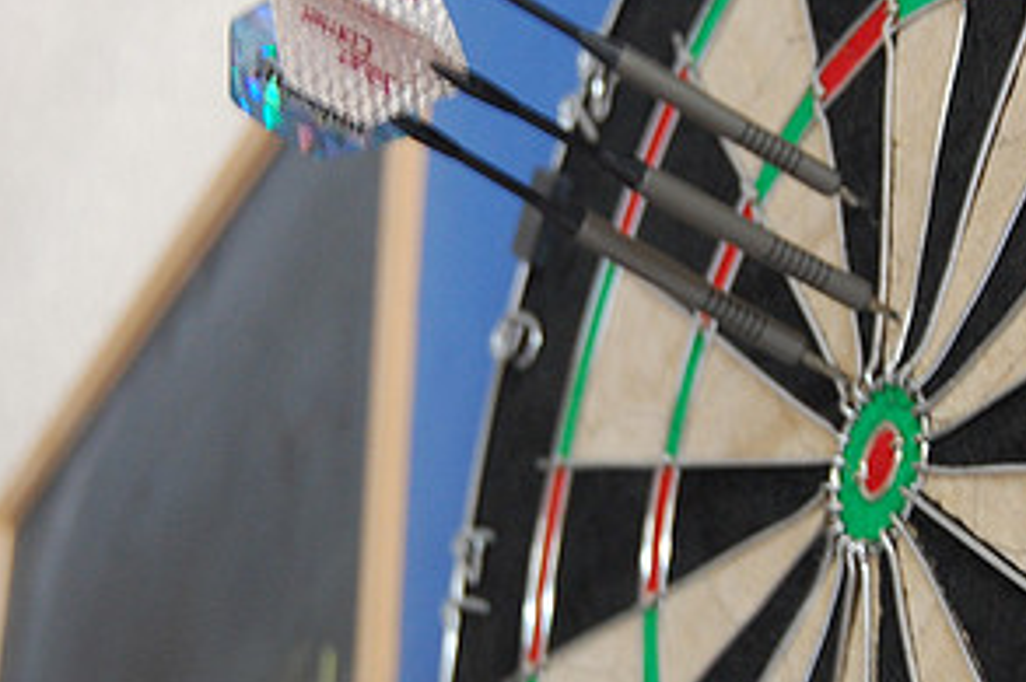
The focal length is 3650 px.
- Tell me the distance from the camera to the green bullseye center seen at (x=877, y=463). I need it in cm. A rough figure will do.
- About 71 cm from the camera.
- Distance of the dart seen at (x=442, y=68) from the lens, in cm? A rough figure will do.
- Estimated at 70 cm.
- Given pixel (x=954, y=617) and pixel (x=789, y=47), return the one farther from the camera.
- The more distant is pixel (x=789, y=47).
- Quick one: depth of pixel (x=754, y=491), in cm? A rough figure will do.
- 76 cm or so.
